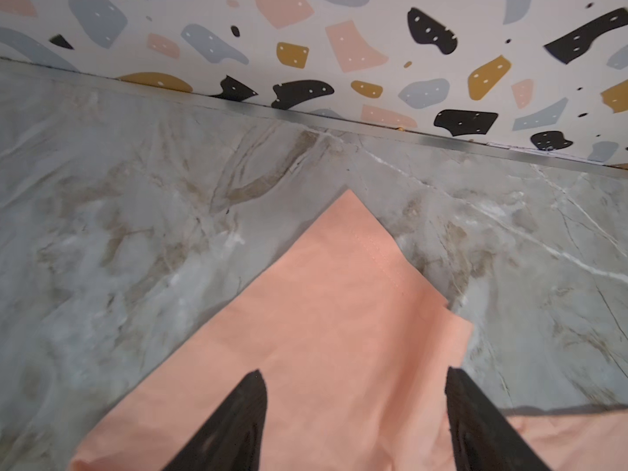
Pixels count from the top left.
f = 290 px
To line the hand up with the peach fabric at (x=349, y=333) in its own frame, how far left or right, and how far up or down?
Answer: 0.3 centimeters to the left; 6.7 centimeters down
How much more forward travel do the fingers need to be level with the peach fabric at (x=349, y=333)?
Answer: 8.6 centimeters
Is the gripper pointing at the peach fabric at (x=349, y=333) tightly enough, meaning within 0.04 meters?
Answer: no
